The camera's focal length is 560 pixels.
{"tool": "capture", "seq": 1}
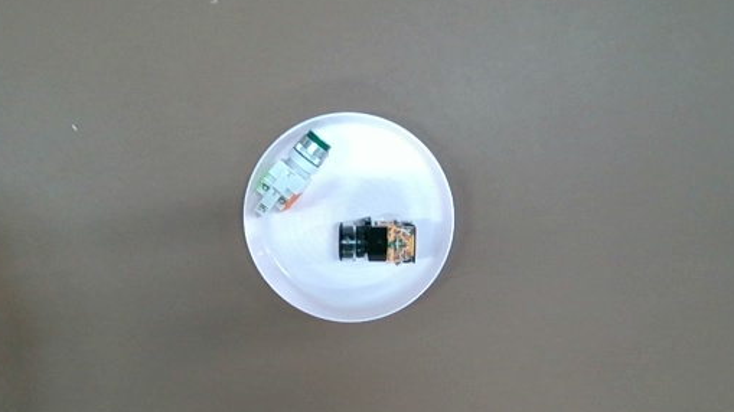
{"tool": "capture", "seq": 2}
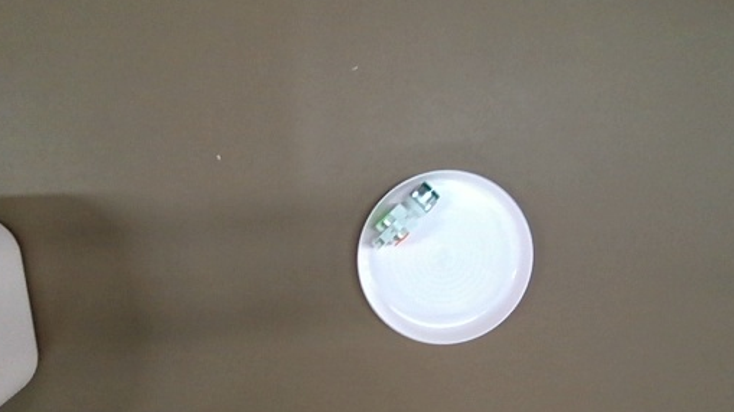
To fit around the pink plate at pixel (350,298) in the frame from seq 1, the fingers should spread 185 millimeters.
